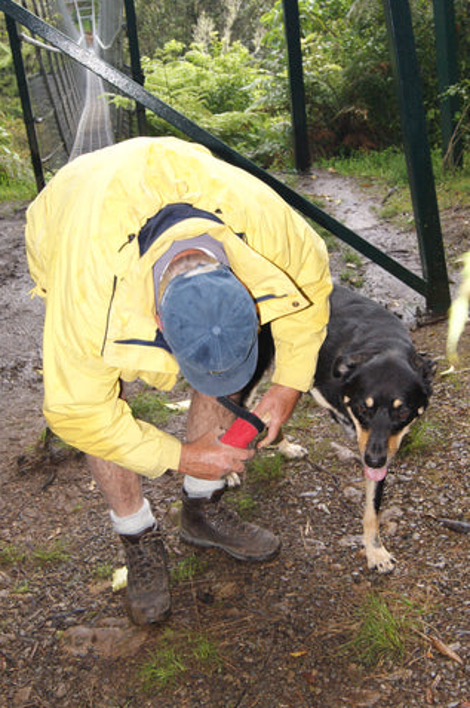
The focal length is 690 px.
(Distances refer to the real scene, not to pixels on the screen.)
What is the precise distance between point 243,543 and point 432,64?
25.2ft

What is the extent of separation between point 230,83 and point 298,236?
10016mm

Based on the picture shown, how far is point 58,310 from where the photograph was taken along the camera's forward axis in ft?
7.62

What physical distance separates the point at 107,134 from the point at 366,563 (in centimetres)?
742

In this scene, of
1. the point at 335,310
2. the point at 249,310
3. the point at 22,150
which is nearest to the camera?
the point at 249,310

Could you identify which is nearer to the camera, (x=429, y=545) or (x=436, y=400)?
(x=429, y=545)

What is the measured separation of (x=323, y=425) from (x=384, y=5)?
8.84ft

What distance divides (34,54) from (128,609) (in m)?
6.38

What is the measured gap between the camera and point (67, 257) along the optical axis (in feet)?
7.65

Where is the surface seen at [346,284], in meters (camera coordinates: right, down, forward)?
(0.96, -0.60, 5.97)

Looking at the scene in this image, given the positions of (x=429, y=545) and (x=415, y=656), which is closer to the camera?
(x=415, y=656)

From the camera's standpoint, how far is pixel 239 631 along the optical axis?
9.14 feet

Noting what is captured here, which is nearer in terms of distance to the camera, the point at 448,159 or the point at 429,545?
the point at 429,545

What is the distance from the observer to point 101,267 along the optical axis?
2.25 meters

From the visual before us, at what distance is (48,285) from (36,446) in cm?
192

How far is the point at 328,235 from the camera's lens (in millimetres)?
6737

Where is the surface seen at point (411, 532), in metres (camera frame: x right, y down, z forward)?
(0.81, 0.82, 3.20)

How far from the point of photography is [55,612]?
3.04m

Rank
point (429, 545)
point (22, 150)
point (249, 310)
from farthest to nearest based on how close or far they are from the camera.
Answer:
point (22, 150), point (429, 545), point (249, 310)

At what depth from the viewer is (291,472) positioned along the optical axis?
3811 millimetres

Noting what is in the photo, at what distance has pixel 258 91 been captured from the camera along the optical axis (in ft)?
37.4

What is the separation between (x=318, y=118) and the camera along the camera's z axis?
9.28 metres

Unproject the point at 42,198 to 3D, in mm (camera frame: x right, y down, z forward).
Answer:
(-790, -639, 2862)
